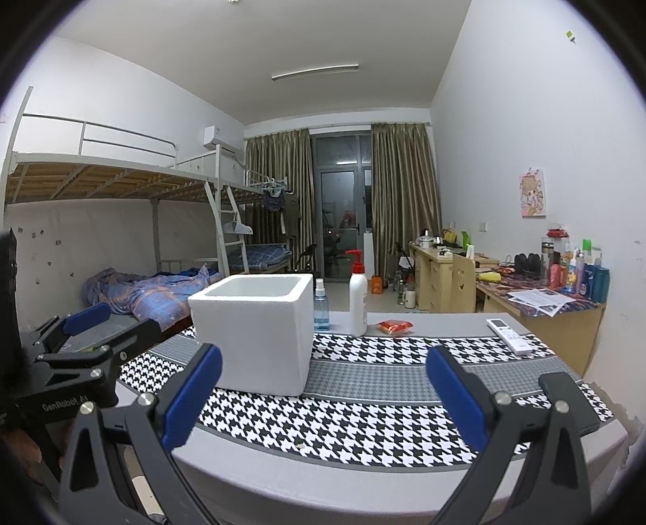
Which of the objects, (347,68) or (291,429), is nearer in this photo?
(291,429)

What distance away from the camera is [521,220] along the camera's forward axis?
1.306 meters

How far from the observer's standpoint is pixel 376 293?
3574 mm

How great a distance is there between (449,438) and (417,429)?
0.153 ft

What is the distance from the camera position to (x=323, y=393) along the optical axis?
0.361 metres

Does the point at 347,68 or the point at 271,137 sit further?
the point at 271,137

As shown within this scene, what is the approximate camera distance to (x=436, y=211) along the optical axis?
360.0cm

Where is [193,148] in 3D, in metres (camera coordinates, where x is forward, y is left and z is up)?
(2.826, 1.838, 1.795)

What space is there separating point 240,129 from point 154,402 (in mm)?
4987

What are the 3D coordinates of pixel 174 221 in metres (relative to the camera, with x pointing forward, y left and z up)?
(2.655, 1.865, 0.678)

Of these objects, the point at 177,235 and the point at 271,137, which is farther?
the point at 271,137

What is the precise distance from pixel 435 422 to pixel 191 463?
1.047 ft

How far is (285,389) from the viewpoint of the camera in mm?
351

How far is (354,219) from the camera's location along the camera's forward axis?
4131 millimetres

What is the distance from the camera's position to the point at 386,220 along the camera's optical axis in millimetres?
3813

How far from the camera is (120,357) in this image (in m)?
0.100

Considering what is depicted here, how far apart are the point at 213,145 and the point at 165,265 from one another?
6.617 feet

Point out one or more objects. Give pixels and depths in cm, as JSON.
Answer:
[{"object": "white remote", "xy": [509, 336], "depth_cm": 43.5}, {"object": "white pump bottle", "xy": [357, 297], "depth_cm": 54.7}, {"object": "small blue spray bottle", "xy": [320, 309], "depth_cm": 61.1}]
